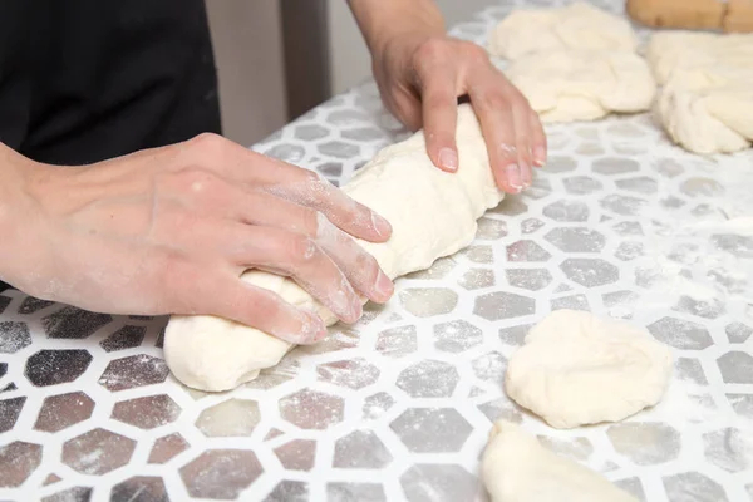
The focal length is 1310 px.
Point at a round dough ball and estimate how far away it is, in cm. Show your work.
Pixel: (586, 370)
Opposite edges: (506, 373), (670, 368)
Apparent span = √((670 - 506)² + (373 - 368)²) = 164 px
True span ≈ 8.0 cm
Depth = focal length · true span / apparent span = 1310 · 8.0 / 164 = 63.9 cm
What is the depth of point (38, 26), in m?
0.79
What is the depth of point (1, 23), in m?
0.76
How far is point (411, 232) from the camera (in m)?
0.71
